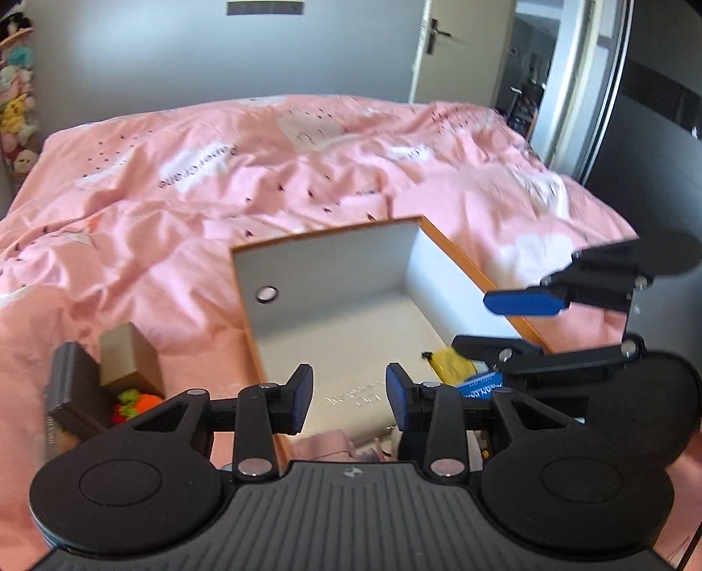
Straight-line distance, the long white box at pixel <364, 395> to the small brown box at pixel <127, 358>?
=> 9.1 in.
How much distance separates the camera from the orange-and-green toy at pixel <136, 402>?
=> 9.0 in.
What's the distance to the small brown box at pixel <127, 358> from the camera position?
=> 9.4 in.
How long would a straight line from the door at pixel <456, 53> to the blue-and-white card at pixel <481, 384> be?
=> 90.0 in.
The pink duvet at pixel <220, 185> is how far from the camera?
=> 22.0 in.
